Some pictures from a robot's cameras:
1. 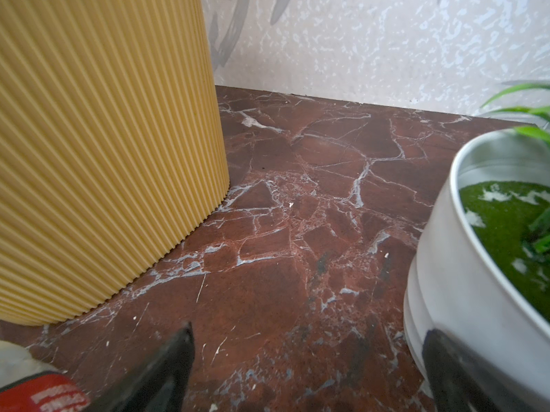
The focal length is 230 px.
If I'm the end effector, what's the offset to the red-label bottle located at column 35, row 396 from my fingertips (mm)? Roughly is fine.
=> 108 millimeters to the left, 19 millimeters down, 9 millimeters back.
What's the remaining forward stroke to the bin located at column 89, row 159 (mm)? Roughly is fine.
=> Approx. 58 millimeters.
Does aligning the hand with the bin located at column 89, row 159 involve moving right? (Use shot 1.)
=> No.
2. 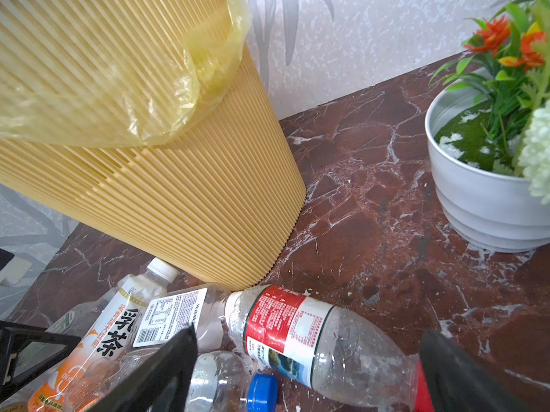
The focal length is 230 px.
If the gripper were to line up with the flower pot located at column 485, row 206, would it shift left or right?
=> Right.
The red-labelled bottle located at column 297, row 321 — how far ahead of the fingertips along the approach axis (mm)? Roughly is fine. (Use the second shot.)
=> Approx. 68 millimeters.
